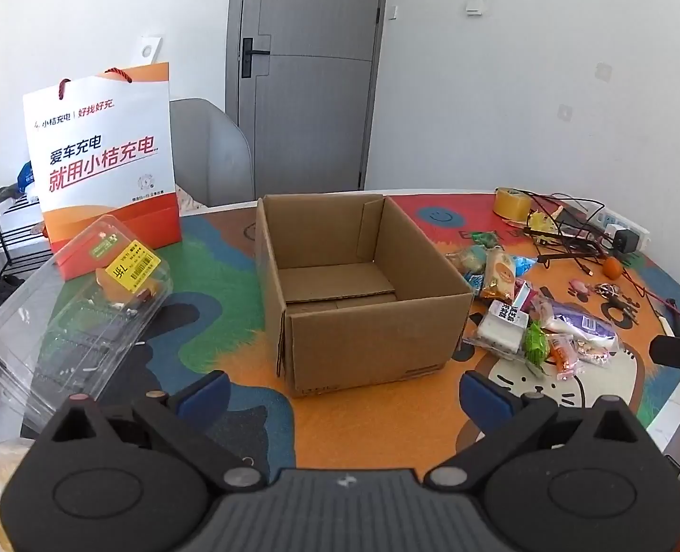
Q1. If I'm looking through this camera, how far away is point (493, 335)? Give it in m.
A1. Approximately 0.35 meters.

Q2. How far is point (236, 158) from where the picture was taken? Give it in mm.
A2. Roughly 975 millimeters.

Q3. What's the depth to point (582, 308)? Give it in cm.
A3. About 44 centimeters from the camera.

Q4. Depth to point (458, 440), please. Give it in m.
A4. That's 0.27 meters.

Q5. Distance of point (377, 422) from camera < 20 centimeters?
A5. No

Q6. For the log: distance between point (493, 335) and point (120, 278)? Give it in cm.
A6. I get 39 centimeters.

